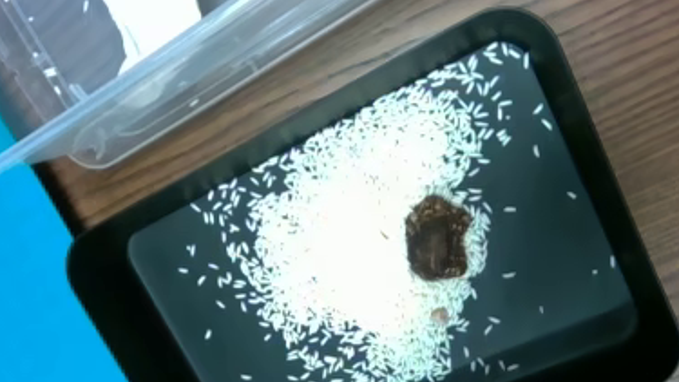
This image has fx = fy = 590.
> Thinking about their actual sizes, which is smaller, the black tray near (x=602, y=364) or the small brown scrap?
small brown scrap
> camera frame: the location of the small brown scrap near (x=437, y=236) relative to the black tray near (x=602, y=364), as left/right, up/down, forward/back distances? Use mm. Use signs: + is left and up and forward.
(88, 68, -2)
